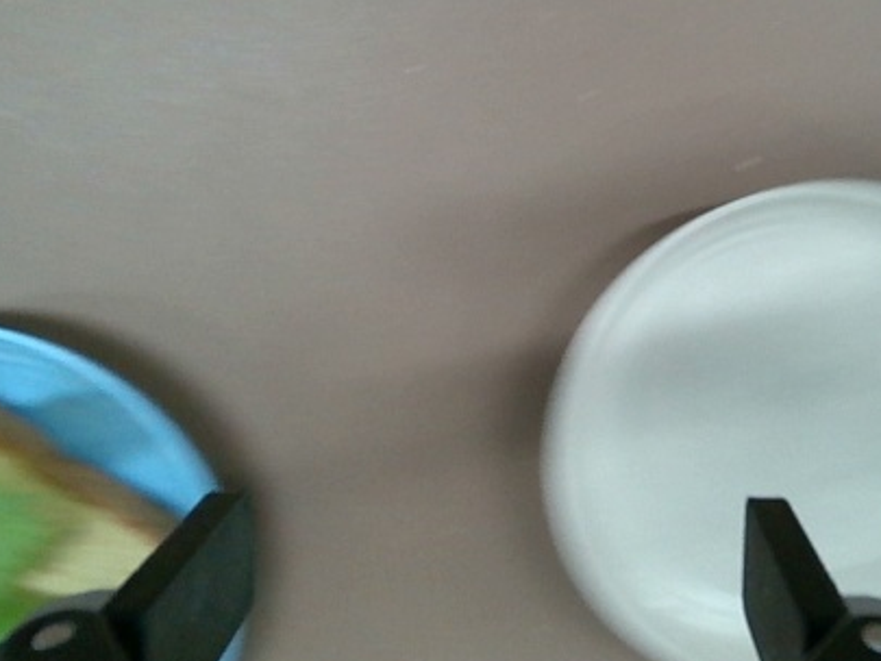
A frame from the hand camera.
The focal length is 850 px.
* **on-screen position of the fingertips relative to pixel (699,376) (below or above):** below
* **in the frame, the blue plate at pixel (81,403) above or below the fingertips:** above
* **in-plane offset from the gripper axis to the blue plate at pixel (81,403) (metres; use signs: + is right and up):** [-0.16, -0.03]
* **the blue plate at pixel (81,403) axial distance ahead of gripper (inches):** 6
